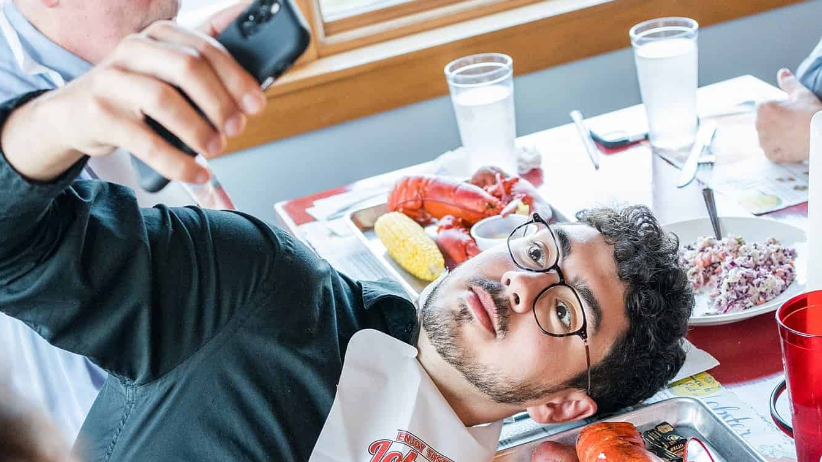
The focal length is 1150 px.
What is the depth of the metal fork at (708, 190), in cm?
193.0
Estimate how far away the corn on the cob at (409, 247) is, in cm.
205.7
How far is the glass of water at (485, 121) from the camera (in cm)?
227.0
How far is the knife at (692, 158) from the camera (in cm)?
222.5
